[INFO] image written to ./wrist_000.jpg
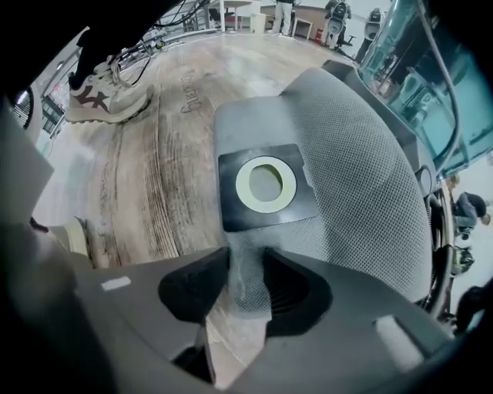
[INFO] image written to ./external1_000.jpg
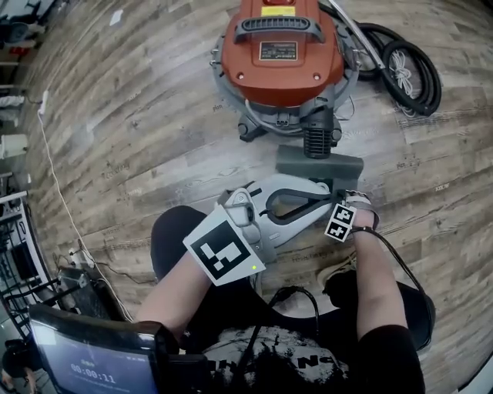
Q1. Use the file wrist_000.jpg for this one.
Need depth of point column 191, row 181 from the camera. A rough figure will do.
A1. Roughly 136 millimeters

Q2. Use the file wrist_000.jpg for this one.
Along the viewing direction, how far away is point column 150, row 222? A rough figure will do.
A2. Roughly 120 millimeters

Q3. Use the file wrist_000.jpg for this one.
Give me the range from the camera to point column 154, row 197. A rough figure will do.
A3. Roughly 128 millimeters

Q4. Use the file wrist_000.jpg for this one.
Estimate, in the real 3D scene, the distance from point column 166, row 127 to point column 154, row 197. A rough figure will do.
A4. Roughly 126 millimeters

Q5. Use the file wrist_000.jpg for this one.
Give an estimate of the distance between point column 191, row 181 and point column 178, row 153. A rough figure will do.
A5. Roughly 51 millimeters

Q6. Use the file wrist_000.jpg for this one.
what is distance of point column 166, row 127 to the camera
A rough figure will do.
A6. Roughly 161 millimeters

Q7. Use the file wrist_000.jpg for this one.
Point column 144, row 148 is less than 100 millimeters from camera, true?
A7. No

